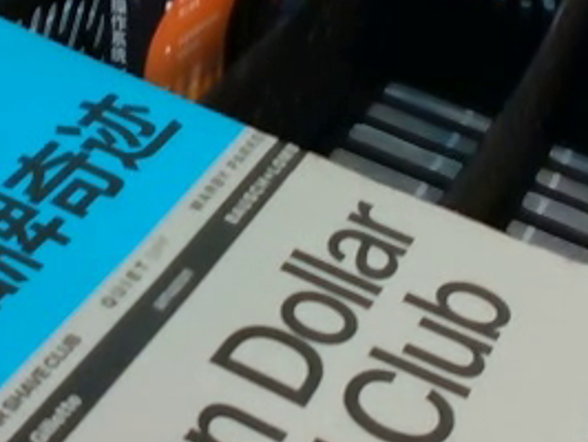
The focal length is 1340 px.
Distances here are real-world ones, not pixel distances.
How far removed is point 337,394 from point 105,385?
0.049m

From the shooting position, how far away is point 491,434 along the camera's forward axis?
0.915 ft

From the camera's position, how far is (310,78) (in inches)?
20.70

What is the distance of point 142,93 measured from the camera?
34.7cm

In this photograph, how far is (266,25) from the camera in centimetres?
56.1

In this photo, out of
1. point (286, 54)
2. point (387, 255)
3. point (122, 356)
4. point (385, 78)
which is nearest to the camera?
point (122, 356)

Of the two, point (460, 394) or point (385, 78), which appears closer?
point (460, 394)

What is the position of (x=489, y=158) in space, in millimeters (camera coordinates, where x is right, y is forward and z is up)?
(64, 456, 21)

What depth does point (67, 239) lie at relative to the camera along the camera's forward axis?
0.973 feet

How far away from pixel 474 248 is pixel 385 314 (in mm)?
37

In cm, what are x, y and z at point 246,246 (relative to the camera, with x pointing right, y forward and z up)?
(-1.1, 30.9, -0.6)

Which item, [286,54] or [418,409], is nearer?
[418,409]

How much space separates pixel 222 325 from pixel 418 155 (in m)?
0.332

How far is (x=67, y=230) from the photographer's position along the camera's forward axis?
0.980 ft

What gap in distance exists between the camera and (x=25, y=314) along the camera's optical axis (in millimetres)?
275

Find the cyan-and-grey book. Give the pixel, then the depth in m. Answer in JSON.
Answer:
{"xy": [109, 387], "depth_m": 0.264}

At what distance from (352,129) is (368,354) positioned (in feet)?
1.079

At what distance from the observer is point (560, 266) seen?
0.329m
